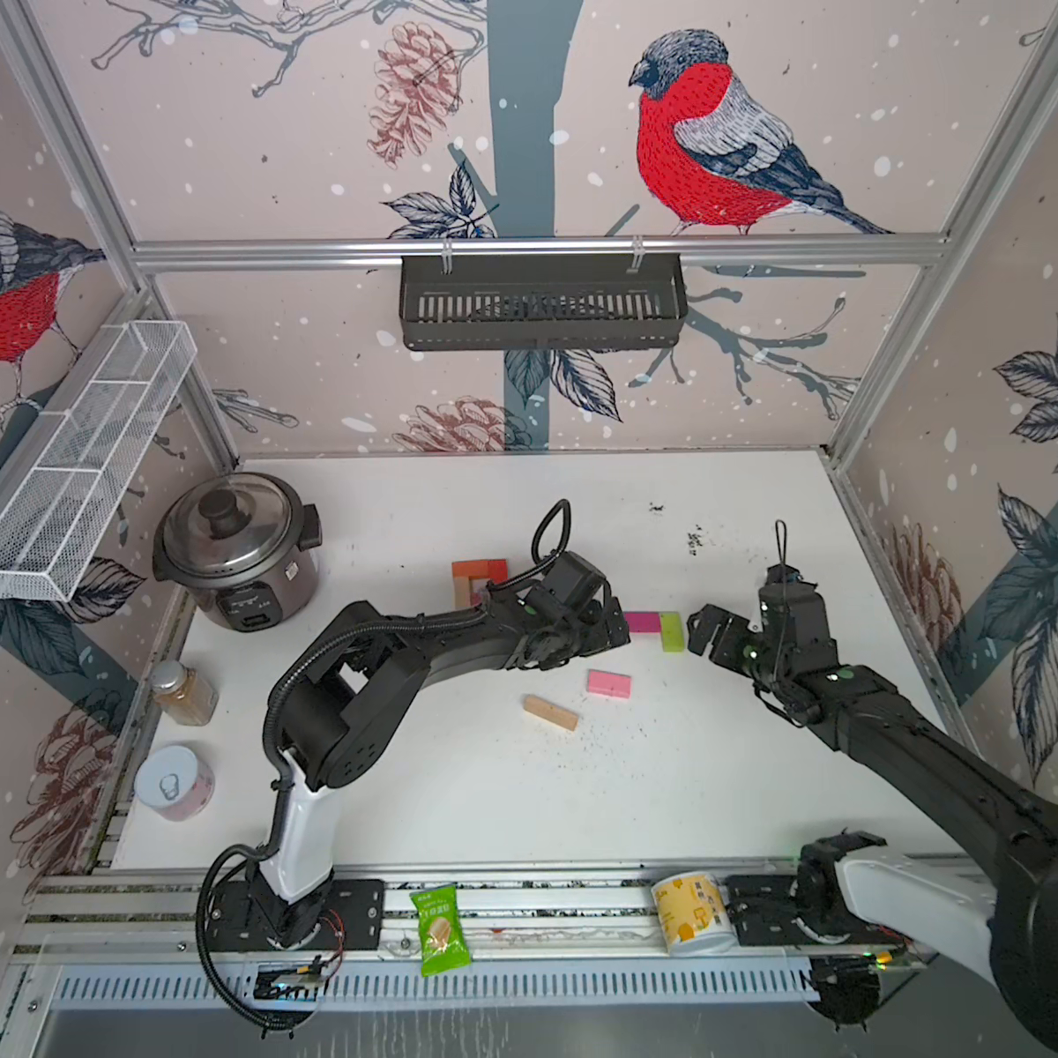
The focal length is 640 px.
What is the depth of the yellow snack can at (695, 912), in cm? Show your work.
Actual span ≈ 7.7 cm
Endpoints: (659, 912), (731, 912)
Apparent span = 731 - 659 = 72 px
Distance from the camera = focal length · actual span / apparent span = 640 · 7.7 / 72 = 68.4 cm
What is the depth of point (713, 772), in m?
0.865
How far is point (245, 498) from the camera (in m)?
0.915
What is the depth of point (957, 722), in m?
0.952
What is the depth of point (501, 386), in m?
1.174
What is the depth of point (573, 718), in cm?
89.2
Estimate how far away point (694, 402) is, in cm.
120.0
